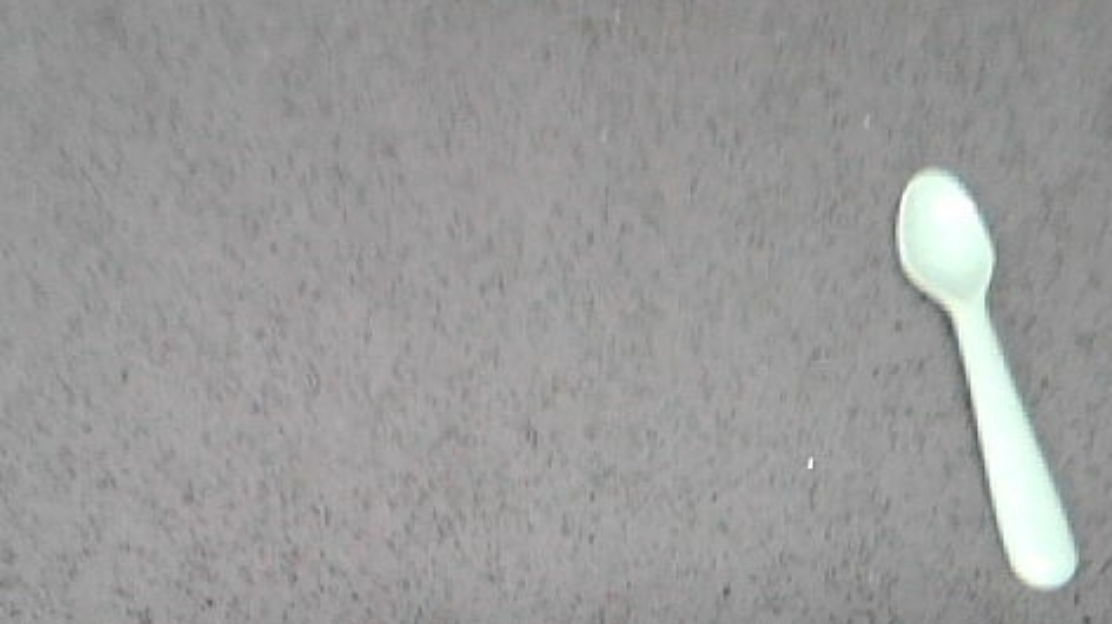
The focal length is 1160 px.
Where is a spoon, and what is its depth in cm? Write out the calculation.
Location: (943, 231)
Opposite edges: (919, 174), (1057, 587)
Size in pixels = √((1057 - 919)² + (587 - 174)²) = 435 px
True size ≈ 15.6 cm
Distance = focal length · true size / size in pixels = 1160 · 15.6 / 435 = 41.6 cm
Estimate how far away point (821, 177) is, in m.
0.439
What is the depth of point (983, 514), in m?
0.386
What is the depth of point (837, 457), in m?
0.394
